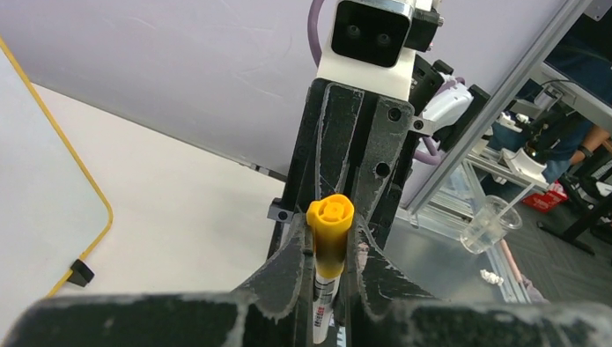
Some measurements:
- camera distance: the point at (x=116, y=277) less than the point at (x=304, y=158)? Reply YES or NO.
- NO
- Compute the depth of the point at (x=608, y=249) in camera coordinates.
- 126.7 inches
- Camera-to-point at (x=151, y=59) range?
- 29.4 inches
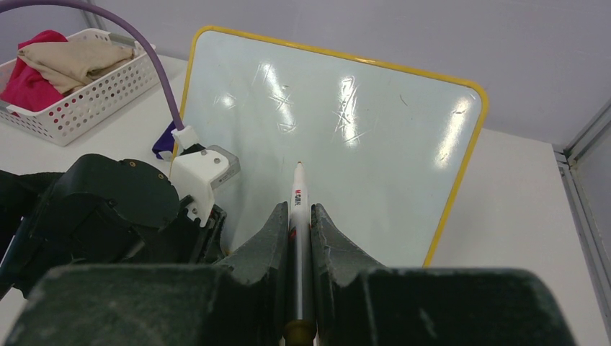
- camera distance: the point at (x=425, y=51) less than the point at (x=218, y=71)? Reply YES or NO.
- NO
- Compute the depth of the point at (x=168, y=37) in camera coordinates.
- 31.3 inches
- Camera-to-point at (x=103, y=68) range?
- 24.0 inches
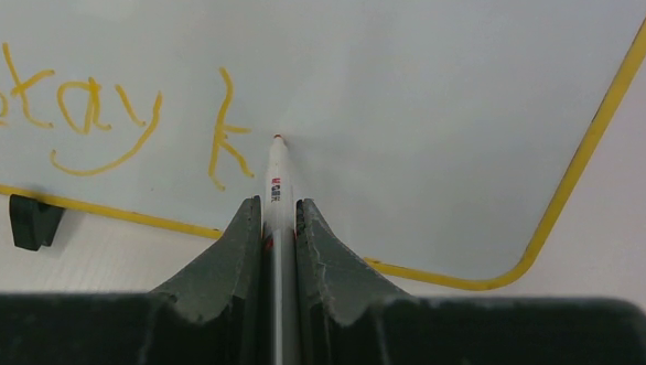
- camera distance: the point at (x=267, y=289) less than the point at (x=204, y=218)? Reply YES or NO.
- YES
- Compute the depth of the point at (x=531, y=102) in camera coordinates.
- 7.9 inches
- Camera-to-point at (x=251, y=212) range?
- 5.0 inches
